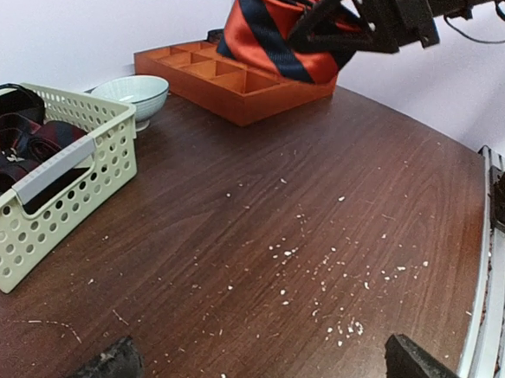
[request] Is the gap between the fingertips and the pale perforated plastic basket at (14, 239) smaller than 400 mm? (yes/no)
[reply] yes
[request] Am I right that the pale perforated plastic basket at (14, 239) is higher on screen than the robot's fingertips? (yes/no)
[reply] yes
